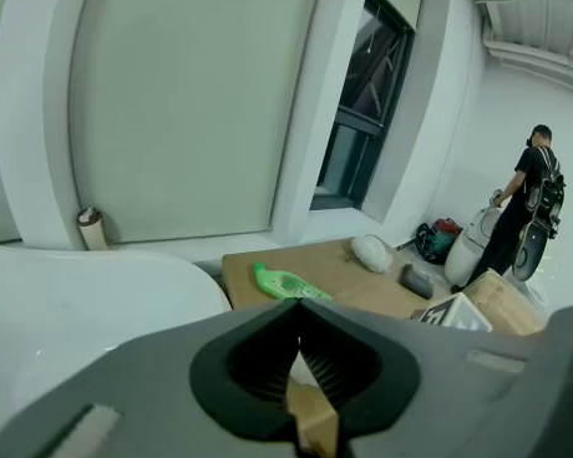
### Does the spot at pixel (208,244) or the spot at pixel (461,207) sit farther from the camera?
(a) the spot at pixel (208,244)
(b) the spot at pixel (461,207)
(b) the spot at pixel (461,207)

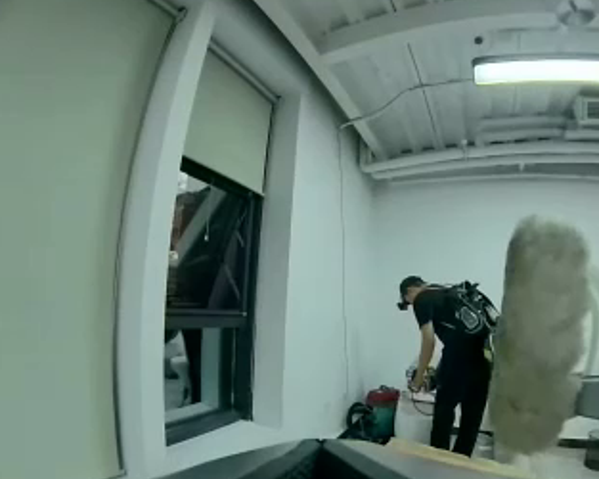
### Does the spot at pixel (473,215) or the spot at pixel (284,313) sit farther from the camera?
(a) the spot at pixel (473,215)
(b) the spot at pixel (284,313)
(a) the spot at pixel (473,215)

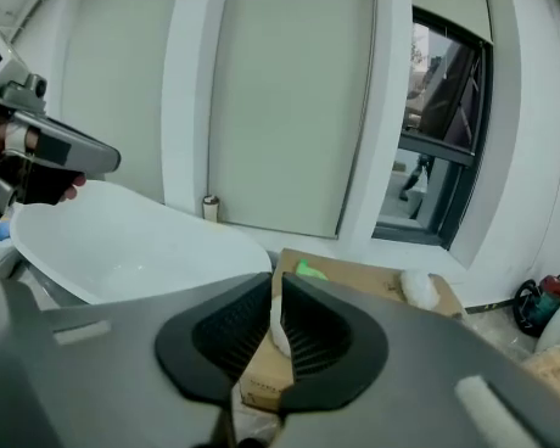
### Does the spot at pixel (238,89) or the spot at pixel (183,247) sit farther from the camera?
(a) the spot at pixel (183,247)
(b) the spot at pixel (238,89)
(a) the spot at pixel (183,247)

